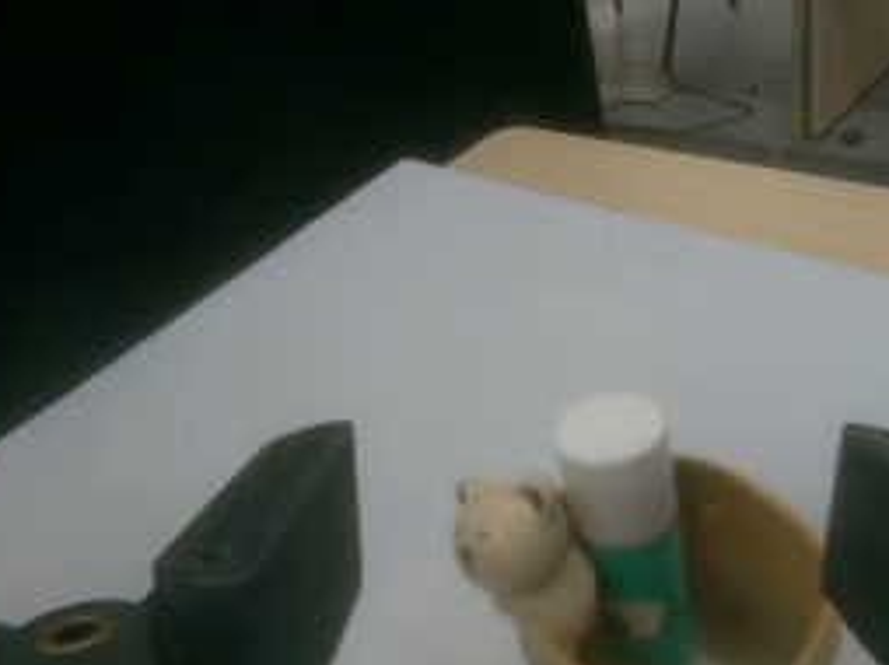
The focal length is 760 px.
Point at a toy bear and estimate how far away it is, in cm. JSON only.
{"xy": [523, 561], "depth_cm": 16.6}
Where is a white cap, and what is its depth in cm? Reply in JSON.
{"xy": [614, 456], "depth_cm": 16.2}
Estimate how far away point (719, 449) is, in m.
0.297
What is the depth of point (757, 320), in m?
0.344
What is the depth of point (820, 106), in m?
1.687
